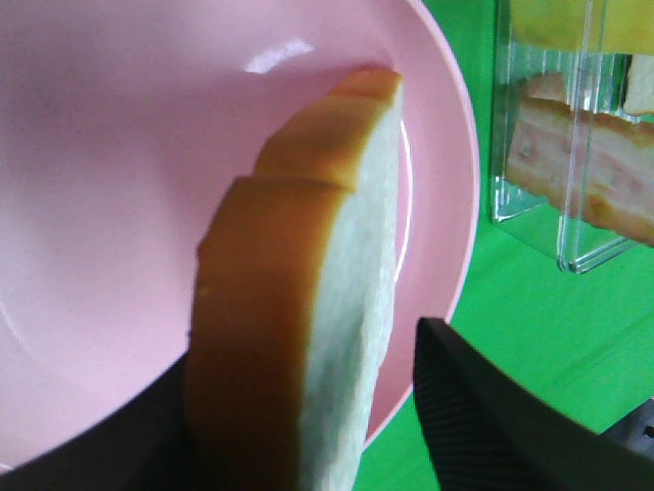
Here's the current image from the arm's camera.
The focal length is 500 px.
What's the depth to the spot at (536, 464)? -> The depth is 6 centimeters.
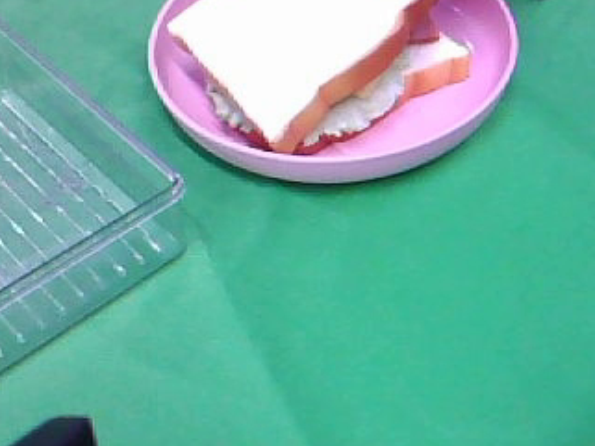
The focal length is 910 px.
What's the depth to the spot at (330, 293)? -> The depth is 45 centimeters.
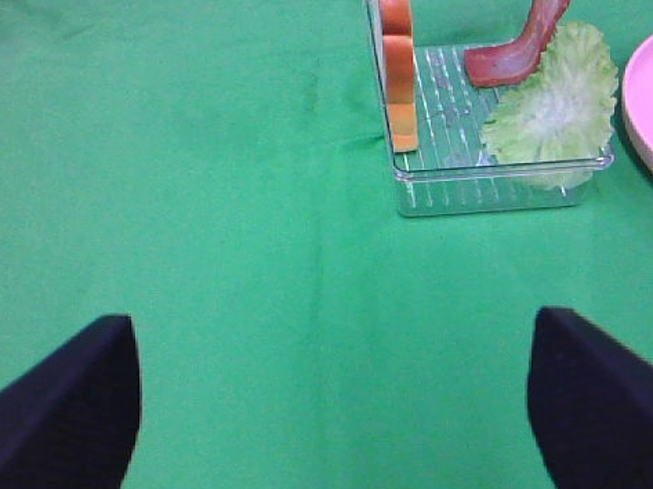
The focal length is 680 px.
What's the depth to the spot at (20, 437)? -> The depth is 8 centimeters.
